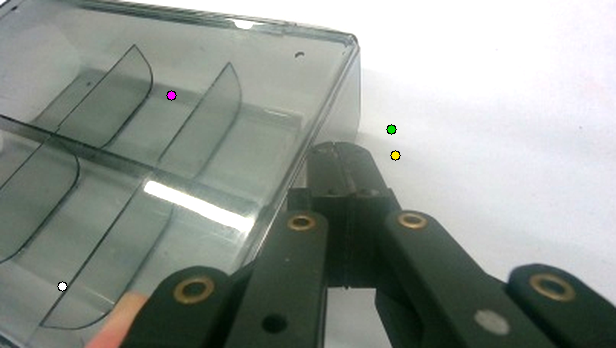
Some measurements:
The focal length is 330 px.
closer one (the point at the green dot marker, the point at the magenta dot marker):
The point at the green dot marker
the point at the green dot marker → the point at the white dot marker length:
15.0 cm
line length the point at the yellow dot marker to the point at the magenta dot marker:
13.2 cm
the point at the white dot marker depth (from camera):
13.0 cm
